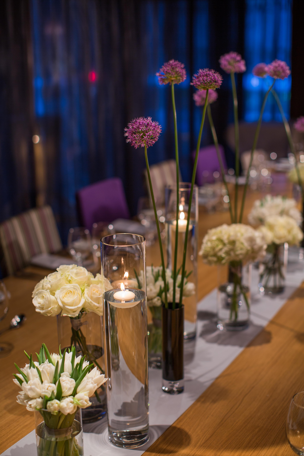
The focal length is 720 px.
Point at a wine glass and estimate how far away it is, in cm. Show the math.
Position in the image: (79, 244)
Edges: (78, 226), (80, 265)
Apparent span = √((80 - 78)² + (265 - 226)²) = 39 px
Actual span ≈ 11.9 cm
Depth = focal length · actual span / apparent span = 720 · 11.9 / 39 = 219.7 cm
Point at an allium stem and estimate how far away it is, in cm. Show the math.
Position in the image: (178, 190)
Edges: (172, 82), (174, 307)
Apparent span = √((174 - 172)² + (307 - 82)²) = 225 px
Actual span ≈ 46.5 cm
Depth = focal length · actual span / apparent span = 720 · 46.5 / 225 = 148.8 cm
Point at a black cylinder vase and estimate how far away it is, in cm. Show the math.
Position in the image: (173, 348)
Edges: (171, 303), (173, 393)
Apparent span = √((173 - 171)² + (393 - 303)²) = 90 px
Actual span ≈ 19.8 cm
Depth = focal length · actual span / apparent span = 720 · 19.8 / 90 = 158.4 cm
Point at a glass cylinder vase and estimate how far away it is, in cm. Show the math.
Position in the image: (126, 339)
Edges: (123, 234), (128, 447)
Apparent span = √((128 - 123)² + (447 - 234)²) = 213 px
Actual span ≈ 41.8 cm
Depth = focal length · actual span / apparent span = 720 · 41.8 / 213 = 141.3 cm
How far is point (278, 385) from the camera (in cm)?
164.0
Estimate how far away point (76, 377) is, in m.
1.314
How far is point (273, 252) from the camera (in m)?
2.098
